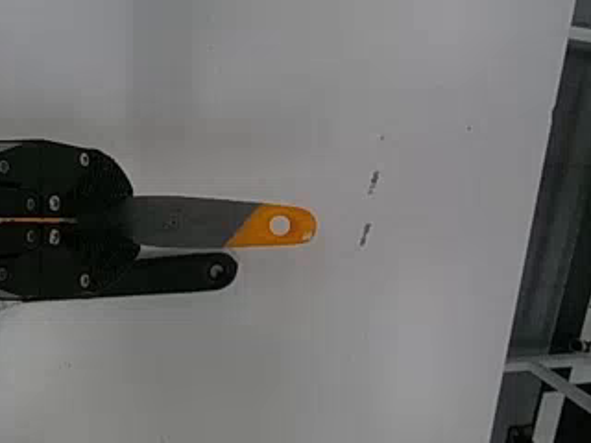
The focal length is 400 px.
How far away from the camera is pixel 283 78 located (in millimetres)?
242

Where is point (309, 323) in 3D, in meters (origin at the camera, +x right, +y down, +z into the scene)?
(0.009, 0.073, 0.289)

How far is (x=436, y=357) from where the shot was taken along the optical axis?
331 millimetres

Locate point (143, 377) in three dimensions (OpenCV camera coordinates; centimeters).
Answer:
(-10.2, 10.5, 26.0)

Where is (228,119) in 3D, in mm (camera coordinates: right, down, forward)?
(-41, -62, 238)

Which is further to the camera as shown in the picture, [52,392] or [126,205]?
[52,392]

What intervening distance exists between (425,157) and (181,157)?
164 mm

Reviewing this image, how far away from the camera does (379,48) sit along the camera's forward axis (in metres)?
0.26

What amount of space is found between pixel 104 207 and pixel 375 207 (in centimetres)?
18.1

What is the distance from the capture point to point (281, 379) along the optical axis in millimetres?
293

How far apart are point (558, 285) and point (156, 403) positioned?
150.6cm

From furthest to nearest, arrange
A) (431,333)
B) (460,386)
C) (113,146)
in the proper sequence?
1. (460,386)
2. (431,333)
3. (113,146)

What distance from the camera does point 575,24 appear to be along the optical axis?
1.16 metres

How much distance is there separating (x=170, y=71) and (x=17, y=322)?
0.18 m

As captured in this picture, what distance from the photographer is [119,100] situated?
216 millimetres

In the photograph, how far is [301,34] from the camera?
0.24m

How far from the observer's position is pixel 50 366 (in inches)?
9.45

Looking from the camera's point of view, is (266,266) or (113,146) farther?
(266,266)

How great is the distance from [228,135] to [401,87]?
11.8 centimetres

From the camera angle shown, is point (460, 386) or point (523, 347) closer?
point (460, 386)

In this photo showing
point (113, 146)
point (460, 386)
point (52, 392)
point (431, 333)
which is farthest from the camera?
point (460, 386)

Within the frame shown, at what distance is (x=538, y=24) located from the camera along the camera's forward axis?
0.28m

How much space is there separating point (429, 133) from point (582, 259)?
4.717ft
